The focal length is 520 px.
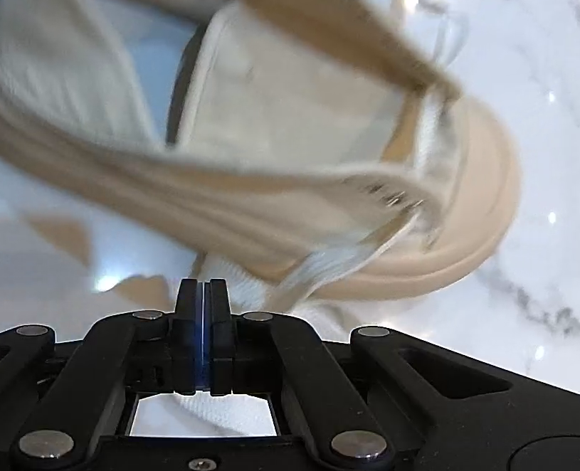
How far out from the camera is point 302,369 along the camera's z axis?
0.272 feet

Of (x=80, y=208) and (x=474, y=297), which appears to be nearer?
(x=80, y=208)

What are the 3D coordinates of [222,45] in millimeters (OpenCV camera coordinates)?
(-26, -75, 202)

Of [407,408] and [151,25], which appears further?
[151,25]

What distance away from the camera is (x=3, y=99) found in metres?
0.163

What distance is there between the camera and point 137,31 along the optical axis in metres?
0.216

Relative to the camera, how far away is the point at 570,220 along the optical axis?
0.330m

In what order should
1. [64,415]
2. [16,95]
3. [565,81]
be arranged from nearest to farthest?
[64,415] < [16,95] < [565,81]

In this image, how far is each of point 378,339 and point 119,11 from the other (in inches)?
7.47

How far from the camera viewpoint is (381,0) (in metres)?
0.278

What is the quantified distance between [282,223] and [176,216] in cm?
3.8

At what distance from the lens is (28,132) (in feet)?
0.551

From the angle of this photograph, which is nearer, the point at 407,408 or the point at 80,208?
the point at 407,408

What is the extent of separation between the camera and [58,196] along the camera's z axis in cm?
19.7

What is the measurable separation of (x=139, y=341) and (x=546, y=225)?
0.293m

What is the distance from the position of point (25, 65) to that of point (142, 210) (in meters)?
0.067

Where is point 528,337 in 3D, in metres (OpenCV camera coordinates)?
(0.148, 0.066, 0.302)

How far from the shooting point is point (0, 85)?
0.162 metres

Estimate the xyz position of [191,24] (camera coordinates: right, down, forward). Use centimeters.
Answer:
(-4.3, -9.6, 22.6)

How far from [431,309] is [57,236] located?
185mm

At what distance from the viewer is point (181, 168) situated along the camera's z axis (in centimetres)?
16.5

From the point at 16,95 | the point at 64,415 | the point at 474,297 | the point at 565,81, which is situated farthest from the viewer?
the point at 565,81

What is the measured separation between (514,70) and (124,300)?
27.9cm
